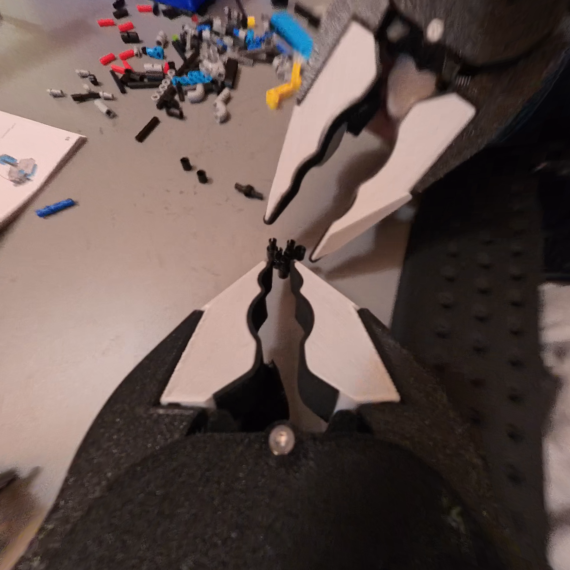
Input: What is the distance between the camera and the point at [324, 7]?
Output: 305 mm
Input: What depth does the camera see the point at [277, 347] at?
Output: 161 mm
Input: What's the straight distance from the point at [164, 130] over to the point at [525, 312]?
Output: 325 mm
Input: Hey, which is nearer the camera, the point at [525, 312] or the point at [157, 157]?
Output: the point at [525, 312]
